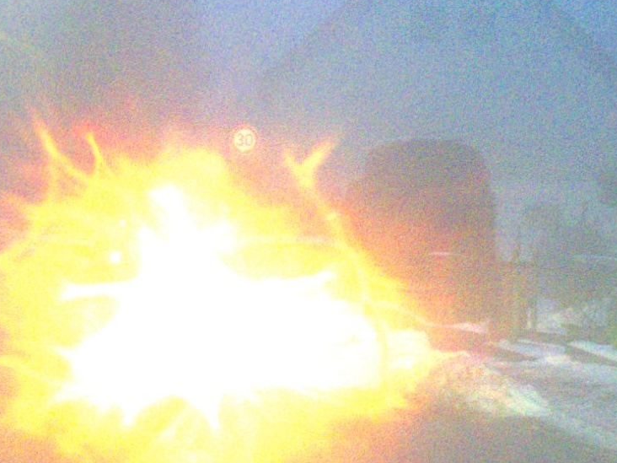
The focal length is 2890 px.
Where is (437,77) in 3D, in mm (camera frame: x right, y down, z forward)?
(3261, -3904, 73449)

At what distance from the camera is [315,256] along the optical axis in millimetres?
20977

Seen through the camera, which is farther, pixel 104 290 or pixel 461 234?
pixel 461 234

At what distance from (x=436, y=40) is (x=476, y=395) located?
166 ft

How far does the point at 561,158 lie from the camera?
7323cm

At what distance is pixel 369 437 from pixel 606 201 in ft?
154

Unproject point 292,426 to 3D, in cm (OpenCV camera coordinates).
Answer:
(-11, 140, 2086)

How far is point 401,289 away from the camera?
21.1 m

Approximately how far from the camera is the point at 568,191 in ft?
221

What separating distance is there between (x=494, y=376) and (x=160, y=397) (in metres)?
3.58

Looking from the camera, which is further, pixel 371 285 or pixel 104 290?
pixel 104 290

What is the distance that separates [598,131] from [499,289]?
111 feet

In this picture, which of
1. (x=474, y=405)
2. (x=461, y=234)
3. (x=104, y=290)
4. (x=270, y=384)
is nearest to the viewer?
(x=270, y=384)

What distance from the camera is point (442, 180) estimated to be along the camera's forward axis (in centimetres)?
4367

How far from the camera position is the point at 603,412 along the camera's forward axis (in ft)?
74.2

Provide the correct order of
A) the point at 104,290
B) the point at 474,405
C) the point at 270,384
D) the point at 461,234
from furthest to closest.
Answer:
the point at 461,234, the point at 104,290, the point at 474,405, the point at 270,384

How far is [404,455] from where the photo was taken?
68.3ft

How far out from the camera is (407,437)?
20.8 metres

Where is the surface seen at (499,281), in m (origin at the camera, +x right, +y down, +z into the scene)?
(2.64, 0.68, 39.95)

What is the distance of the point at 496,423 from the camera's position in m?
22.3

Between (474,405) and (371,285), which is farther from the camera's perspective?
(474,405)

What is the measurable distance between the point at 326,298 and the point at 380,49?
5282cm

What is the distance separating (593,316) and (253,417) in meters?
14.8
